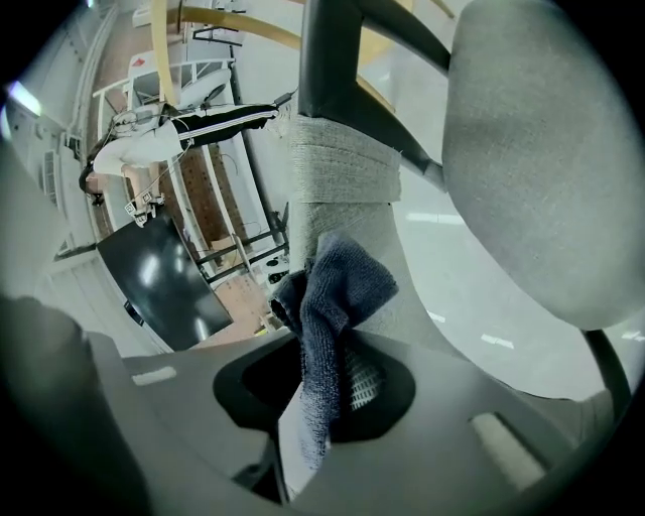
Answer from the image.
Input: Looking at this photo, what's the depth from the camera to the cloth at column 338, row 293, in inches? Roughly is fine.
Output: 4
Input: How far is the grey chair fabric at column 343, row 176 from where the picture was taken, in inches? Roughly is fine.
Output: 4
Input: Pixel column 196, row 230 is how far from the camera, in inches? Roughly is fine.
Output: 64
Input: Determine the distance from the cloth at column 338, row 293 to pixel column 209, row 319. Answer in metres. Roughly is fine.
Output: 1.57
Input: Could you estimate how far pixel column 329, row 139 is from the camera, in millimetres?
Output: 75
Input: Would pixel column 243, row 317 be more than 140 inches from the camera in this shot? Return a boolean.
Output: false
